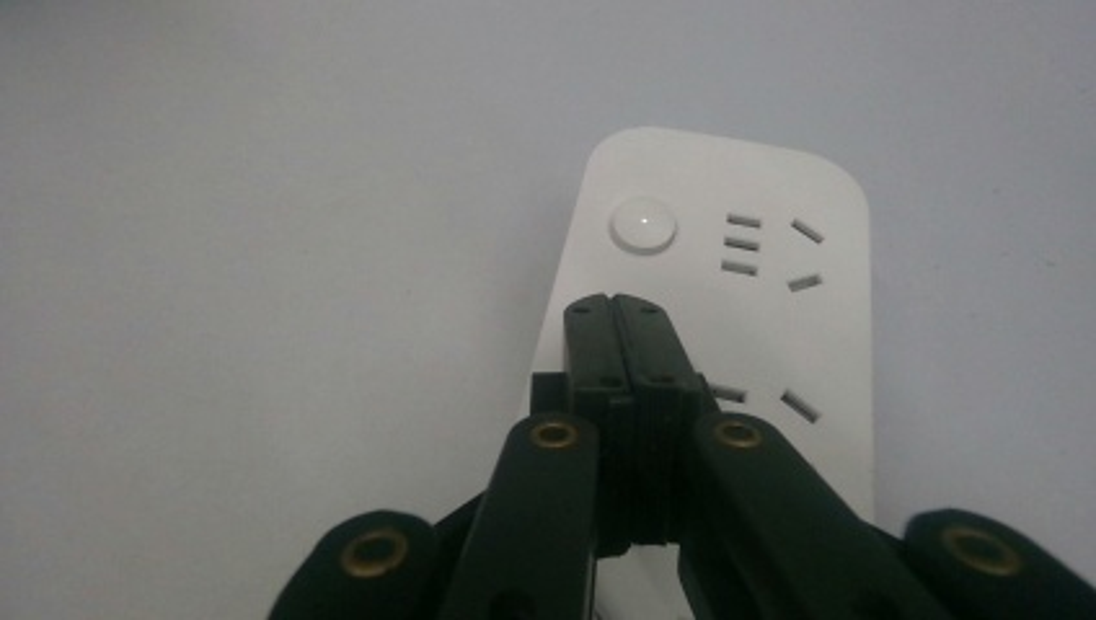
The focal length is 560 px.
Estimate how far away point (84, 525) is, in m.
0.129
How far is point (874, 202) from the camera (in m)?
0.171
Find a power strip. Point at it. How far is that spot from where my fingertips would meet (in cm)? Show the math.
Where the fingertips would meet: at (591, 342), depth ≈ 11.2 cm
Power strip: at (774, 298), depth ≈ 11.8 cm
Ahead = object depth − fingertip depth = 11.8 − 11.2 = 0.6 cm
Right of the fingertips ≈ 3.9 cm
Down from the fingertips ≈ -0.9 cm
Distance = √(ahead² + right² + down²) = √(0.6² + 3.9² + (-0.9)²) = 4.0 cm
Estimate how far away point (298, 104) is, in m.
0.189
